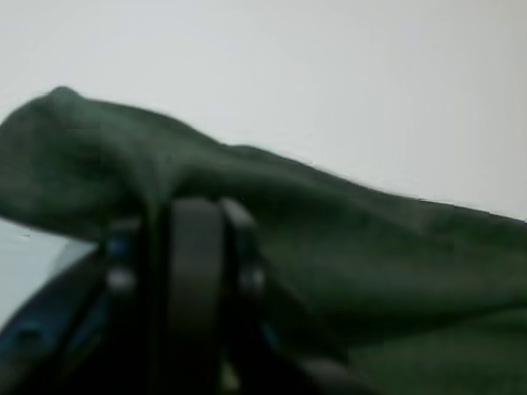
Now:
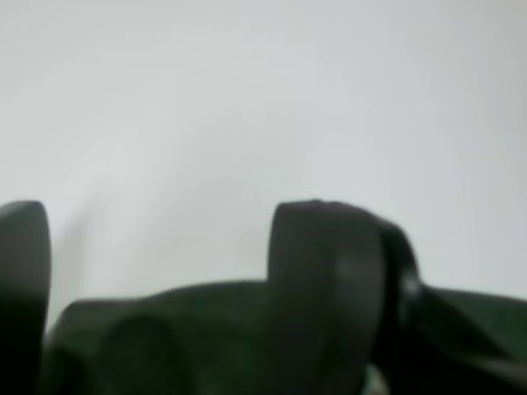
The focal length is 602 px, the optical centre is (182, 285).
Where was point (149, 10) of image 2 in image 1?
out of view
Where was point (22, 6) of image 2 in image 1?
out of view
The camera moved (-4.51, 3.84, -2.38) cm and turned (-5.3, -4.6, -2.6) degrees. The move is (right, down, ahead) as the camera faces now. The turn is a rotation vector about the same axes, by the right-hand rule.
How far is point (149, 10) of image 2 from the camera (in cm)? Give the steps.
In image 1: out of view, so can't triangulate
Depth by eye ~ 20.9 cm
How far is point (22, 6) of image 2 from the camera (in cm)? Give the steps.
In image 1: out of view, so can't triangulate
Depth by eye ~ 19.6 cm
